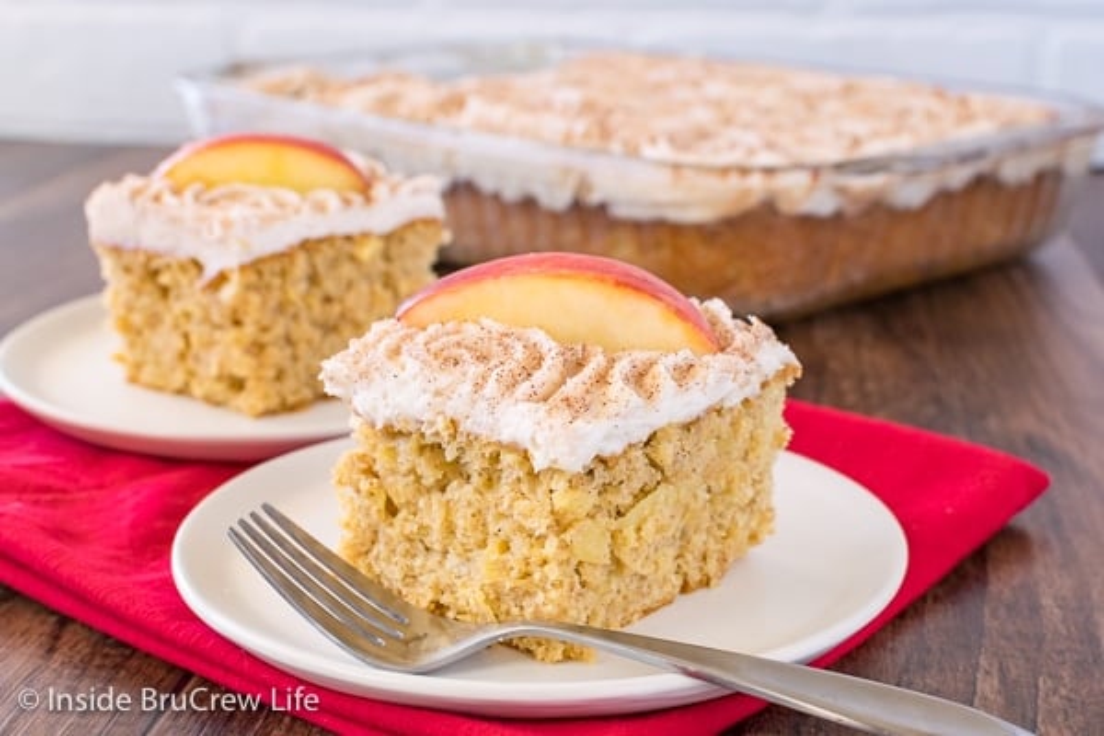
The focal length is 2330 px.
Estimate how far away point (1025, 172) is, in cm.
79.7
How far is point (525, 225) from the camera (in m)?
0.760
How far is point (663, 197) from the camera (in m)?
0.715
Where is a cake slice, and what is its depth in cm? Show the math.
Location: (558, 444)
Endpoints: (337, 466), (782, 418)
Apparent size = sqrt((782 - 337)^2 + (466 - 418)^2) = 448 px
Real size ≈ 9.4 cm
Depth = focal length * real size / apparent size = 2330 * 9.4 / 448 = 48.9 cm
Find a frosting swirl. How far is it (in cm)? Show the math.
Location: (547, 381)
Endpoints: (326, 385), (797, 367)
Apparent size = sqrt((797 - 326)^2 + (385 - 367)^2) = 471 px
Real size ≈ 9.8 cm
Depth = focal length * real size / apparent size = 2330 * 9.8 / 471 = 48.5 cm
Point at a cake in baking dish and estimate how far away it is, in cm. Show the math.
Location: (720, 170)
Endpoints: (241, 81), (1058, 199)
Apparent size = sqrt((1058 - 241)^2 + (199 - 81)^2) = 825 px
Real size ≈ 27.1 cm
Depth = focal length * real size / apparent size = 2330 * 27.1 / 825 = 76.5 cm
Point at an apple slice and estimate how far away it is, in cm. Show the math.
Location: (569, 304)
Endpoints: (411, 297), (709, 326)
Apparent size = sqrt((709 - 411)^2 + (326 - 297)^2) = 299 px
Real size ≈ 6.5 cm
Depth = focal length * real size / apparent size = 2330 * 6.5 / 299 = 50.7 cm
